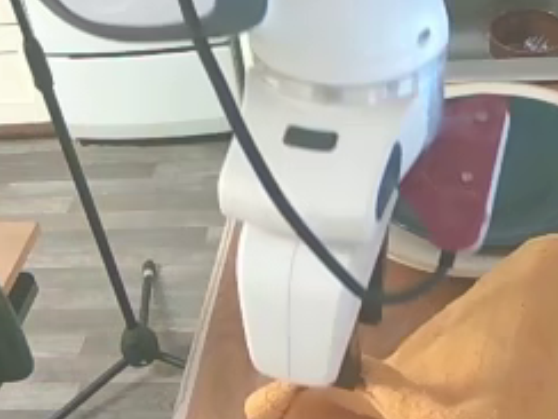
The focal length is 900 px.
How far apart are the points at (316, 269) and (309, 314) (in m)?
0.020
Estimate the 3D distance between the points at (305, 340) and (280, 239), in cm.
4.3
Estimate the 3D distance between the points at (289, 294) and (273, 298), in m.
0.008
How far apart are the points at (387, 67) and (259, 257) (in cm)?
9.2
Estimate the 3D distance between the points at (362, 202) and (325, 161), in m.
0.023
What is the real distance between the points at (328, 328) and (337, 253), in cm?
3.2
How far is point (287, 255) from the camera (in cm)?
35.5
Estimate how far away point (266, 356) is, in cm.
37.5
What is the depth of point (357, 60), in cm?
35.4
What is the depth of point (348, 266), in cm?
35.1
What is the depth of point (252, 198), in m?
0.348
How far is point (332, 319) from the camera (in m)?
0.356
